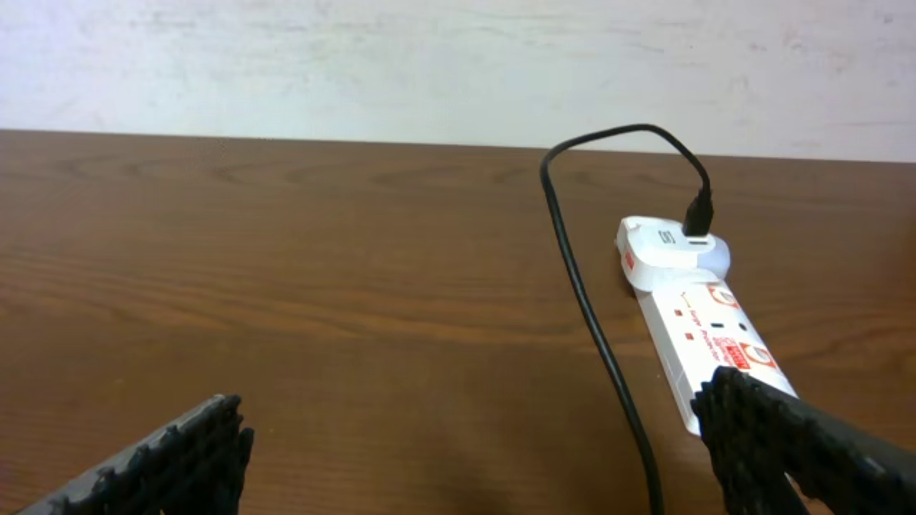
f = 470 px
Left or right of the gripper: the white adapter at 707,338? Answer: right
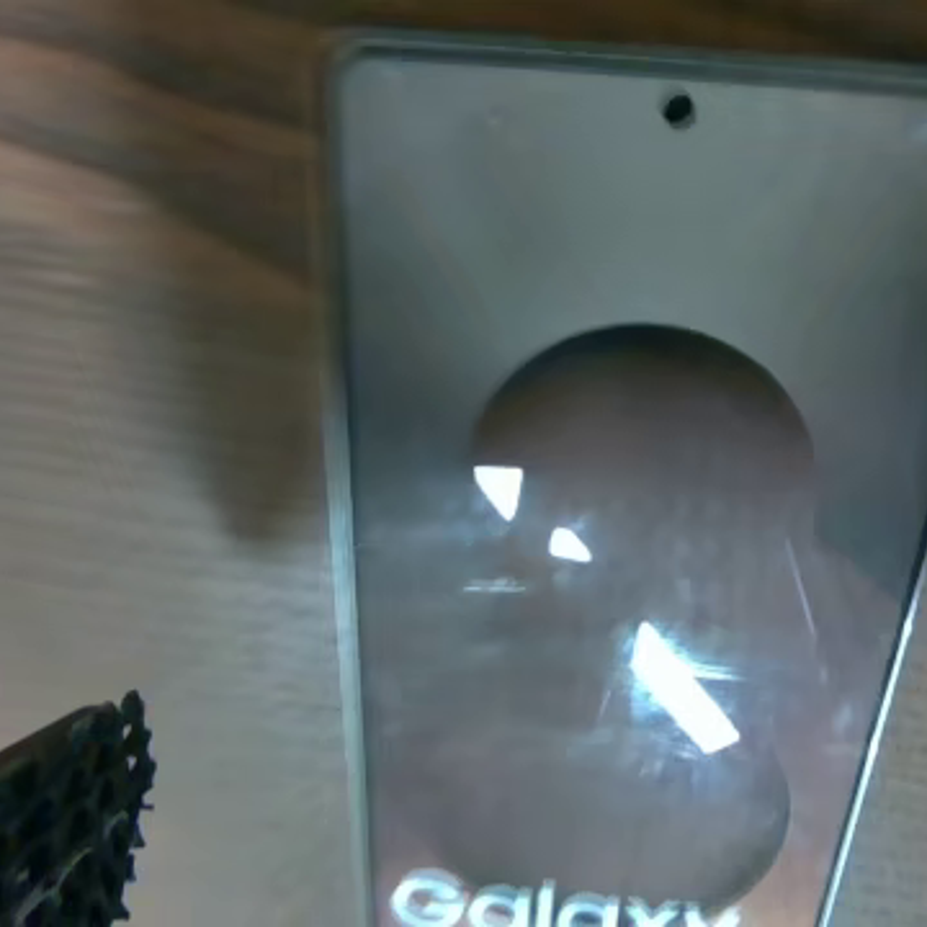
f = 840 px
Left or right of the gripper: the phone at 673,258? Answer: right
